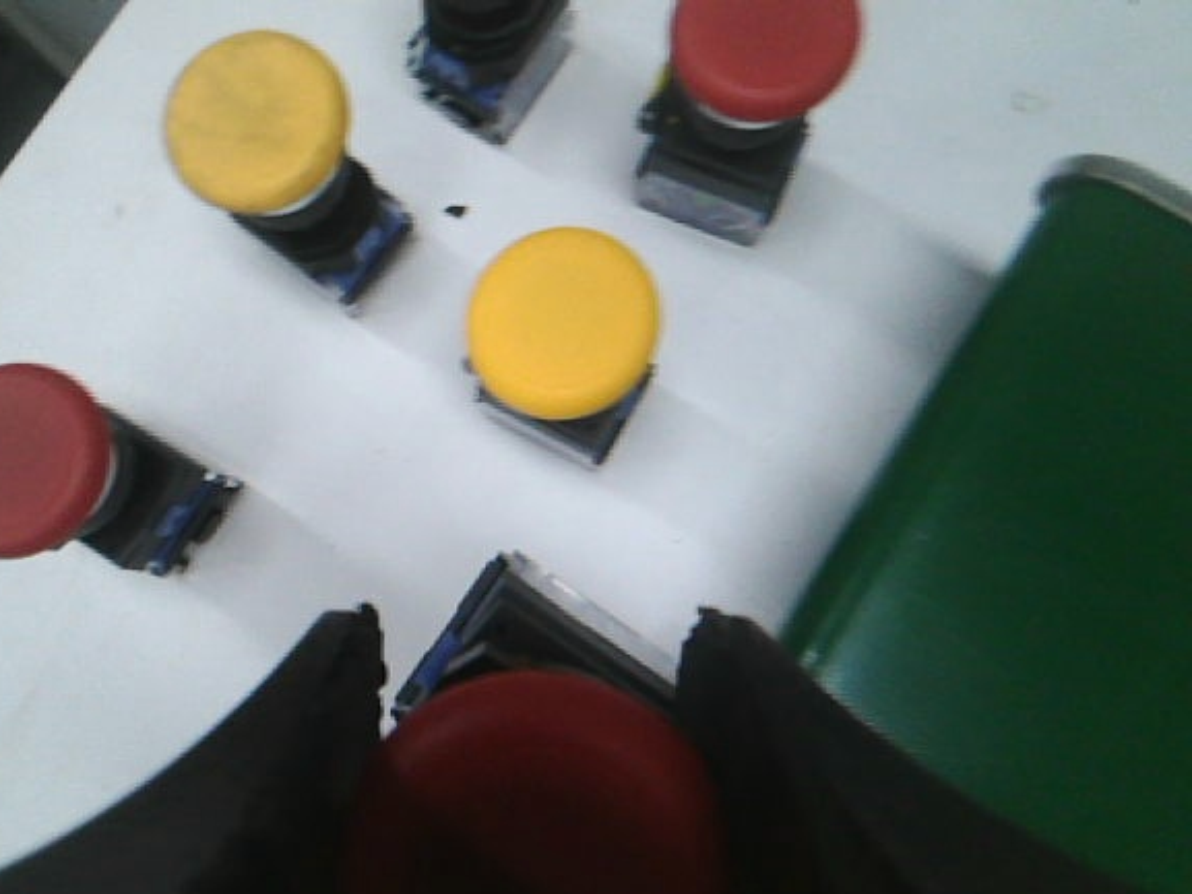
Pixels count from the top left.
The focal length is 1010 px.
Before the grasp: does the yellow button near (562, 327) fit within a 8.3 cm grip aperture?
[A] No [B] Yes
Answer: B
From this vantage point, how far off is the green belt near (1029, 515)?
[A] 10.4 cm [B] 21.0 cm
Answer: B
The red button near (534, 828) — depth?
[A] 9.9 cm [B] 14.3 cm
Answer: A
